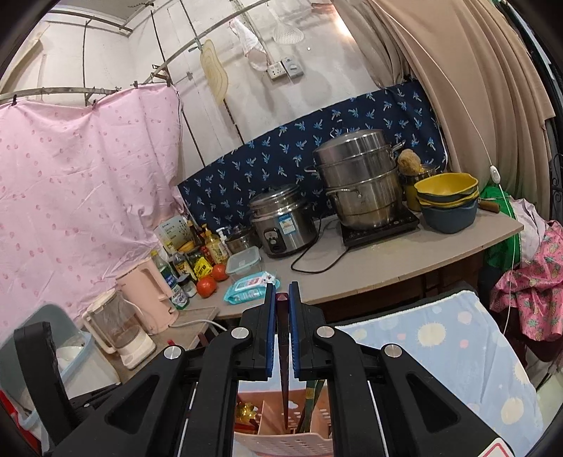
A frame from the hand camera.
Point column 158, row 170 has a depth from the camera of 990 millimetres.
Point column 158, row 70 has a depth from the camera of 836 millimetres.
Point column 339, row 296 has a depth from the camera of 549 millimetres.
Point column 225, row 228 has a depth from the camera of 1217 millimetres.
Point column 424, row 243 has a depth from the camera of 572 millimetres.
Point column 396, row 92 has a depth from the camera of 756 millimetres.
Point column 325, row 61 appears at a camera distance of 872 millimetres.
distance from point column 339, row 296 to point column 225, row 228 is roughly 844 millimetres
